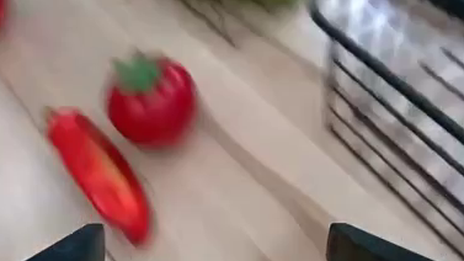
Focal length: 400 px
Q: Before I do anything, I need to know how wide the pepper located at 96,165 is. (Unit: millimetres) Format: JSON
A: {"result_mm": 39}
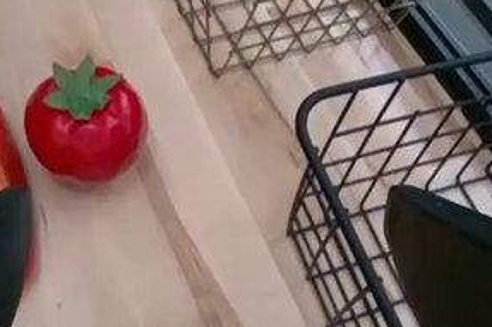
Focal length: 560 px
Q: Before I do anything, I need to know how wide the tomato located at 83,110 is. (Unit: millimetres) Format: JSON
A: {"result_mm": 66}
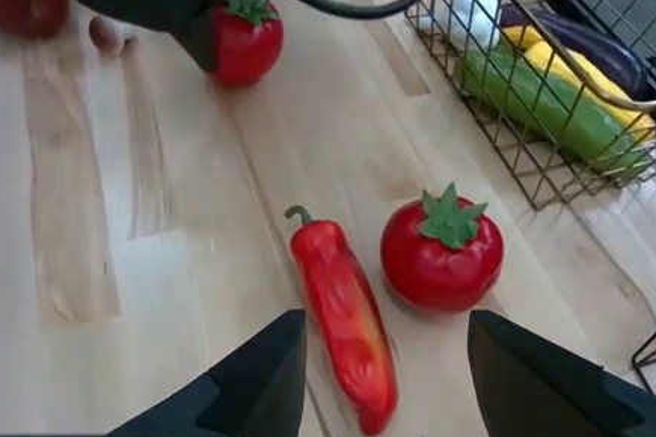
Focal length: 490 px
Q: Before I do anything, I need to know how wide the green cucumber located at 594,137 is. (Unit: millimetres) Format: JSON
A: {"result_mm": 36}
